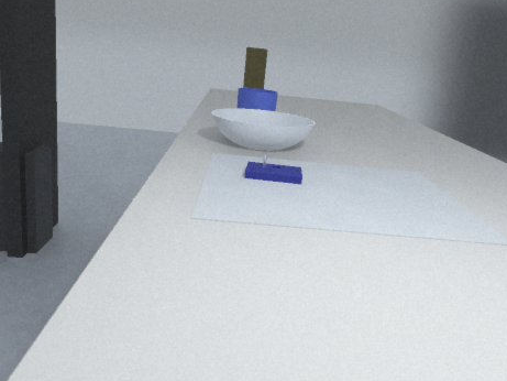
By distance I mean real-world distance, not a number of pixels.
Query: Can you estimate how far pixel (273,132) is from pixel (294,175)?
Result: 6.3 inches
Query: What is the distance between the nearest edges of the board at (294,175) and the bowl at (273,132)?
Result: 4.0 inches
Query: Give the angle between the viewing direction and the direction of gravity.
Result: 73°
